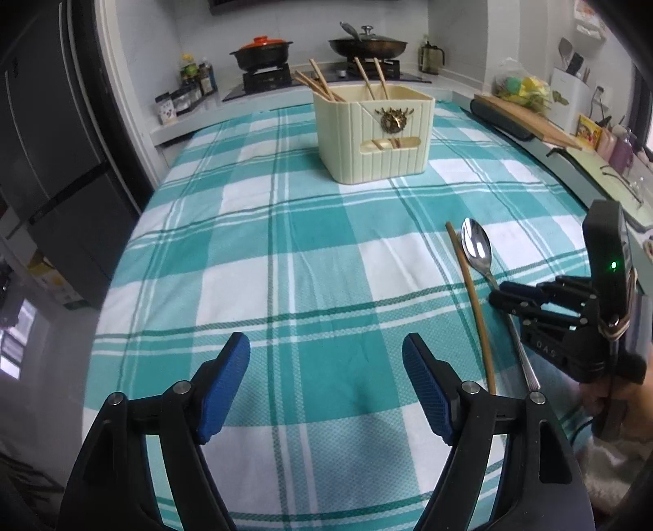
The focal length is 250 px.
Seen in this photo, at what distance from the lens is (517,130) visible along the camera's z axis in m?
0.412

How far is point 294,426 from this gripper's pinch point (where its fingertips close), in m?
0.090

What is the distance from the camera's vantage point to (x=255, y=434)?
0.158 metres

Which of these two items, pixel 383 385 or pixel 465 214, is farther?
pixel 465 214

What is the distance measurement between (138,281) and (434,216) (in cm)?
39.4

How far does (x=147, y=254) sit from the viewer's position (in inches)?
11.64

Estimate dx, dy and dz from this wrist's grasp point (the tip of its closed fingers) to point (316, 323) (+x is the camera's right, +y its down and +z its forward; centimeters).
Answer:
(-0.6, 1.2, 8.6)

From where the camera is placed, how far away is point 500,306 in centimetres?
19.2

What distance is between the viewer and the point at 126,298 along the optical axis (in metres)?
0.249

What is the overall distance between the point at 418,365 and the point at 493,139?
646mm

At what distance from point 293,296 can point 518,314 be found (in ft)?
0.679

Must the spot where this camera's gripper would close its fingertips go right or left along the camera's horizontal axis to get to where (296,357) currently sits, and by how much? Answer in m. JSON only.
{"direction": "left", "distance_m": 0.023}

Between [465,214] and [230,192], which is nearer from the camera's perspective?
[465,214]

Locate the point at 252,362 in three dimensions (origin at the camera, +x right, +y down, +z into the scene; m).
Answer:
(-0.061, 0.078, 0.198)

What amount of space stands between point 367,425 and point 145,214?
17.99 inches

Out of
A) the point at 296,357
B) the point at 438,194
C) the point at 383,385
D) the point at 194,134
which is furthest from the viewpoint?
the point at 194,134

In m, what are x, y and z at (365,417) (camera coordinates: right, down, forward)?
(0.030, 0.109, 0.162)

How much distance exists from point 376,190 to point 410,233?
0.304ft

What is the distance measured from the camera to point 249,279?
254mm

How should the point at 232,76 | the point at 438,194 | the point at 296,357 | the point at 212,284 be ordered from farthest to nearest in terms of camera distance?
the point at 232,76, the point at 438,194, the point at 212,284, the point at 296,357

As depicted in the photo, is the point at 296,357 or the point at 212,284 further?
the point at 212,284

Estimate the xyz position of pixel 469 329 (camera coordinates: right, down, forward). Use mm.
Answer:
(131, 53, 195)

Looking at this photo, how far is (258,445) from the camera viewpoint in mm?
152

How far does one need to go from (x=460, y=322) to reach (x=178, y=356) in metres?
0.264

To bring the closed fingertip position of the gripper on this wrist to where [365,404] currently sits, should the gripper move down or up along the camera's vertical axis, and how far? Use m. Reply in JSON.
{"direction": "down", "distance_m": 0.066}

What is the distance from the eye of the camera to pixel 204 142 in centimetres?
54.2

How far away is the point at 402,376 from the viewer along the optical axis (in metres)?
0.179
